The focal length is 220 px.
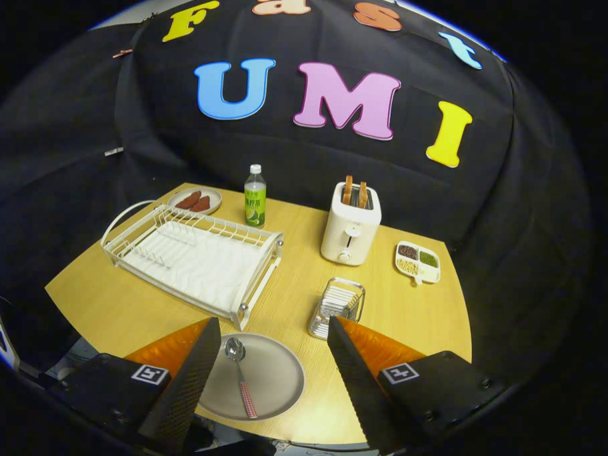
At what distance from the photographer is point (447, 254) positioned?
63.7cm

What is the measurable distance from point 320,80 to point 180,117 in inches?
22.79

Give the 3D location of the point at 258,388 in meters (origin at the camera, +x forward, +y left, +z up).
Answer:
(0.249, 0.062, -0.290)

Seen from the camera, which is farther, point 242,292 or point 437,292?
point 437,292

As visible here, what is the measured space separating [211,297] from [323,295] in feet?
0.721

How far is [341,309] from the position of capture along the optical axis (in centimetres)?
40.3

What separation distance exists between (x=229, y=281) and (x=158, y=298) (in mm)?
165

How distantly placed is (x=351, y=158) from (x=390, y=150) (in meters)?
0.148

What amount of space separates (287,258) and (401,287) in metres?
0.305

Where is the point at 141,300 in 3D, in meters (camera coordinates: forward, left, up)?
(0.345, 0.343, -0.176)

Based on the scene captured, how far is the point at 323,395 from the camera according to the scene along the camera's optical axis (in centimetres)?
25.2

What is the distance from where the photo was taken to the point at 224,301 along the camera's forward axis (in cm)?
38.2

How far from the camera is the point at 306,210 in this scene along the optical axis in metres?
0.765

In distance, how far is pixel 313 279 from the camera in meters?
0.489

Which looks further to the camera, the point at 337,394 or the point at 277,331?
the point at 277,331

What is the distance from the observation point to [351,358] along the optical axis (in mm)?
93

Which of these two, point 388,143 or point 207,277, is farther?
point 388,143

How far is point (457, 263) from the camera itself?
853mm

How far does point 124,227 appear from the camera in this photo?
53.0 centimetres

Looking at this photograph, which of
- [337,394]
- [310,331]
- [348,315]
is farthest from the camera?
[348,315]

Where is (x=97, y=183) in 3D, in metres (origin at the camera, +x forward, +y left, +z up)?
(0.635, 0.927, 0.258)

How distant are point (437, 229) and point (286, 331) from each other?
0.817 meters

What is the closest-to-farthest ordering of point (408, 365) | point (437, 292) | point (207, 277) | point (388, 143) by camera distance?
point (408, 365) → point (207, 277) → point (437, 292) → point (388, 143)
